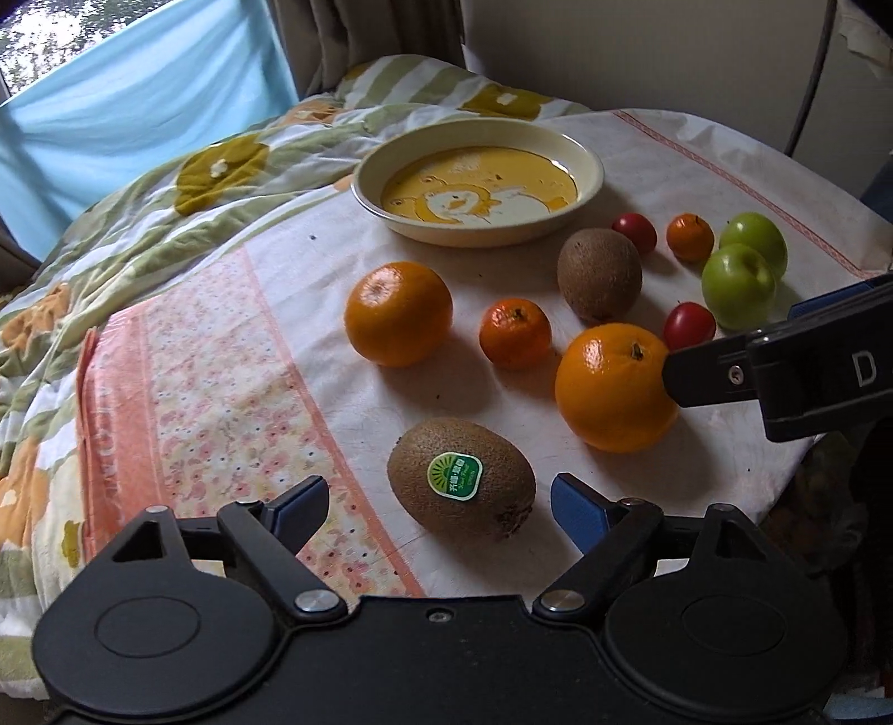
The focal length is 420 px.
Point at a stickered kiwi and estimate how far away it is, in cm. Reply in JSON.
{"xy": [461, 474], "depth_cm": 15.6}
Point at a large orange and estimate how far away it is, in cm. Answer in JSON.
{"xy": [614, 388], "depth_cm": 16.2}
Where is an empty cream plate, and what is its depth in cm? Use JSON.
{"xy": [581, 151], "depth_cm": 30.0}
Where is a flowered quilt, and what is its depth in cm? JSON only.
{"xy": [140, 212], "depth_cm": 76.4}
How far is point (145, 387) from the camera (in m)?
0.25
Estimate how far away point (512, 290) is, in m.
0.26
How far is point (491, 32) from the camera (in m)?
0.99
